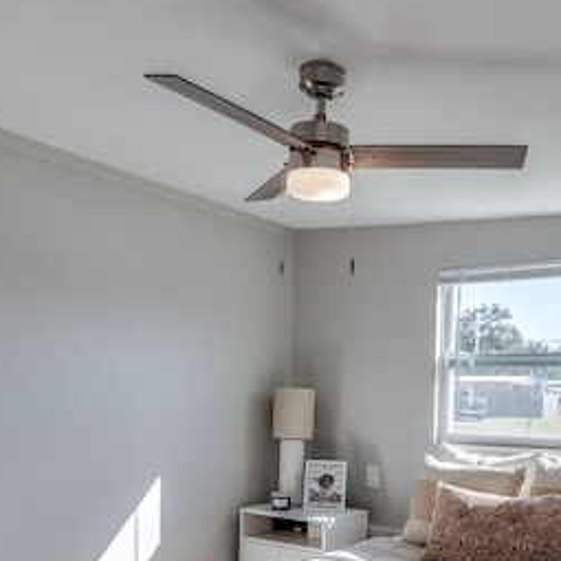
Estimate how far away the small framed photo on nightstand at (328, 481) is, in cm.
406.6
